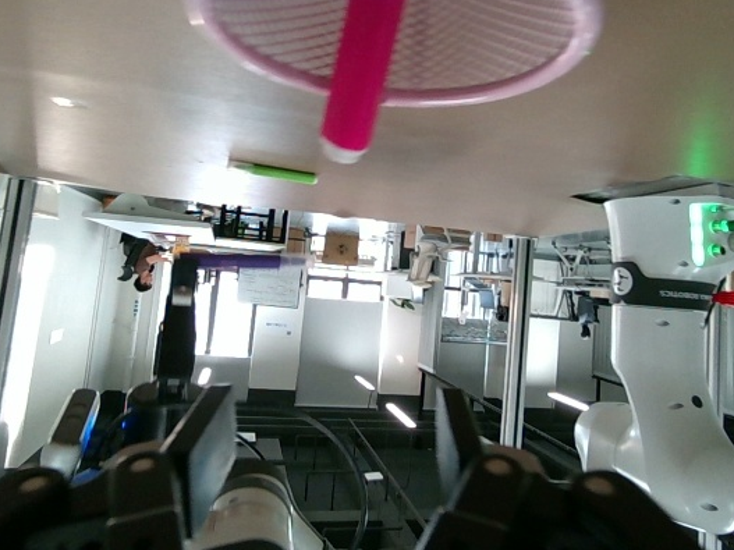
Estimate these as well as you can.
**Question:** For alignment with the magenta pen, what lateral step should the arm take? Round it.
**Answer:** Right 1 cm.

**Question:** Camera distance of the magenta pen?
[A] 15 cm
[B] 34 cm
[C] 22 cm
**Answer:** A

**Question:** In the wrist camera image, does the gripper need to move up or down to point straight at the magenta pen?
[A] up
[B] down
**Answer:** A

